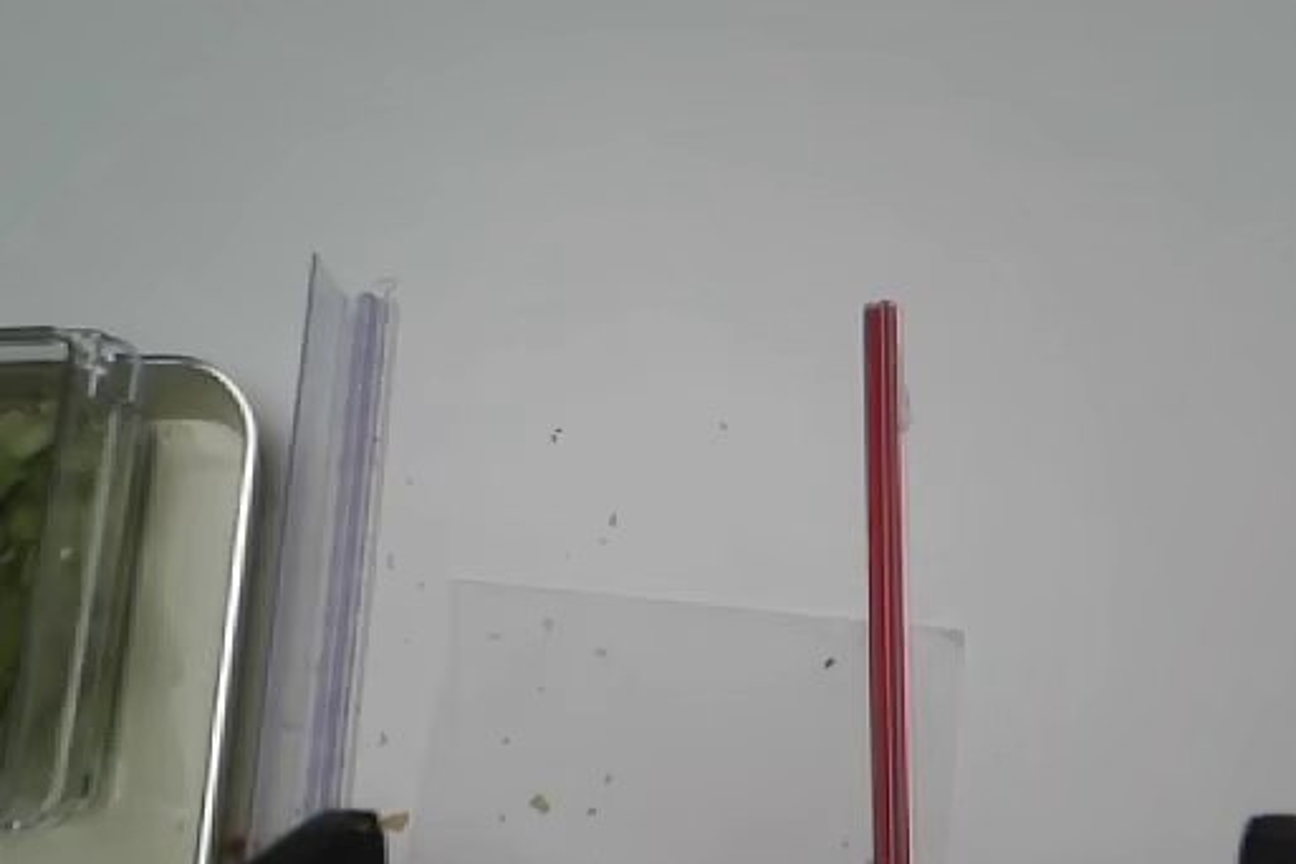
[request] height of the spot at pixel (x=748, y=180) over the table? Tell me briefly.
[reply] Its height is 0.0 inches.
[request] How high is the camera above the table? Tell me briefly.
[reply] It's 14.3 inches up.
